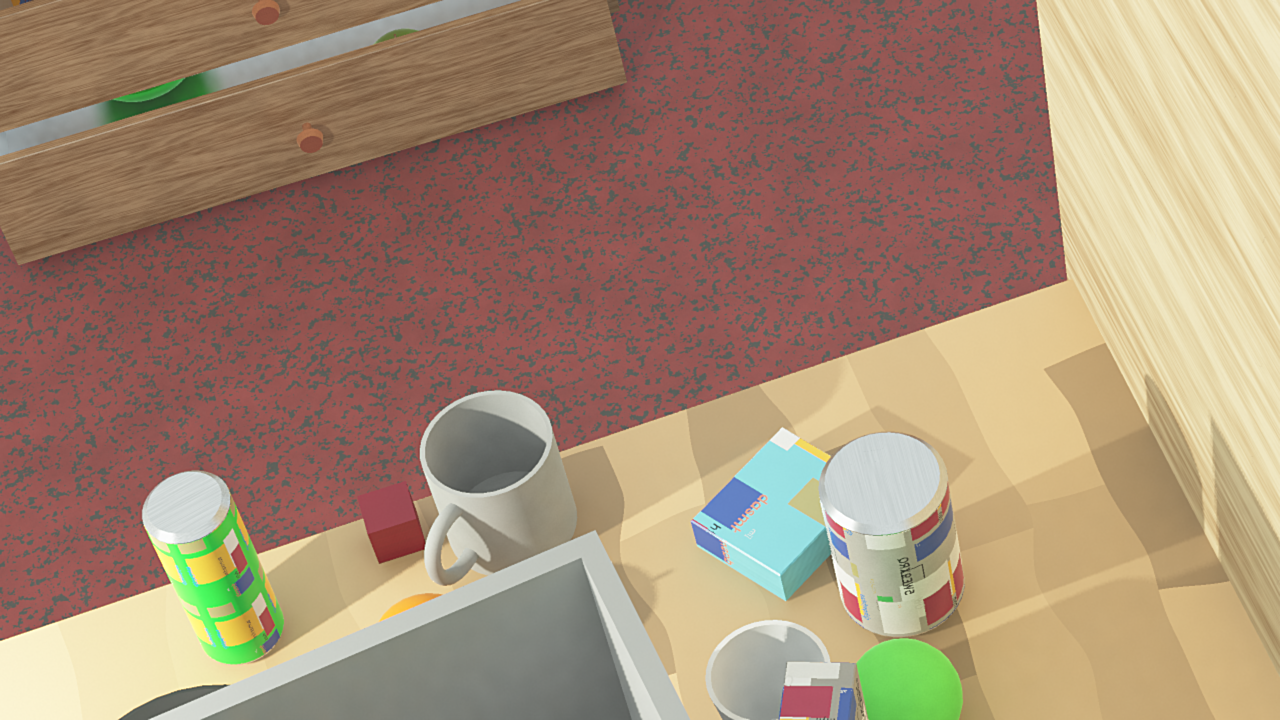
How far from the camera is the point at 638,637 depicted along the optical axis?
172.2cm

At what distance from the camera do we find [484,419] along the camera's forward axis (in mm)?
2046

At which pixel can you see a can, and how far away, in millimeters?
(213, 567), 1954 millimeters

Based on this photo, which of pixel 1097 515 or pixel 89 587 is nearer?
pixel 1097 515

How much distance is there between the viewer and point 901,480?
1898 mm

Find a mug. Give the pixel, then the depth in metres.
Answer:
(487, 462), 2.076 metres

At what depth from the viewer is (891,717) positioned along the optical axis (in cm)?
186.5

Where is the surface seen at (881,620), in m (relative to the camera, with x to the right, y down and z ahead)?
(0.141, 0.152, 1.948)

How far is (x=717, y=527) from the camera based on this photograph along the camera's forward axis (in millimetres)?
2003

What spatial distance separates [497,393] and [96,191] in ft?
4.968

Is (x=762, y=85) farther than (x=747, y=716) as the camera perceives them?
Yes

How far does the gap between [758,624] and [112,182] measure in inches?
67.35

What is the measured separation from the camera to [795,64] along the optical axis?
3517 millimetres

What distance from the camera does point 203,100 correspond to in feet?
11.158

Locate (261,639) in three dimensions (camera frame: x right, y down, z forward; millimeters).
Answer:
(-229, 169, 2019)

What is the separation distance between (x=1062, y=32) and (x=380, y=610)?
0.543 meters

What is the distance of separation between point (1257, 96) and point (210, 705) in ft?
2.055

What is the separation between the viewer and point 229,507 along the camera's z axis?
6.379ft

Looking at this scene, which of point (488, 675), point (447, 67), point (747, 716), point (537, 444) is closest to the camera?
point (488, 675)
